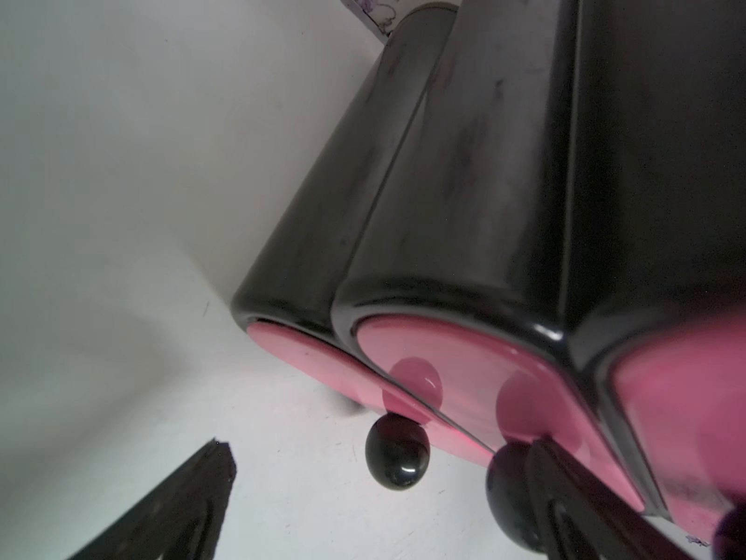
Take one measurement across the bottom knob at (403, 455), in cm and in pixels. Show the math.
Physical size: about 2.8 cm
Opposite edges: (366, 440), (427, 465)
Size in the image = sqrt((427 - 366)^2 + (465 - 440)^2) = 66 px
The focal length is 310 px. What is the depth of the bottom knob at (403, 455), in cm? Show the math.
Depth = focal length * physical size / size in the image = 310 * 2.8 / 66 = 13.2 cm
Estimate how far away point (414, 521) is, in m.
0.203
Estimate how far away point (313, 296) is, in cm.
8.8
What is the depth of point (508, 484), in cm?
10.3
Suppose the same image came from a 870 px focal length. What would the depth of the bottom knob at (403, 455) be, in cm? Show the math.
Depth = focal length * physical size / size in the image = 870 * 2.8 / 66 = 36.9 cm
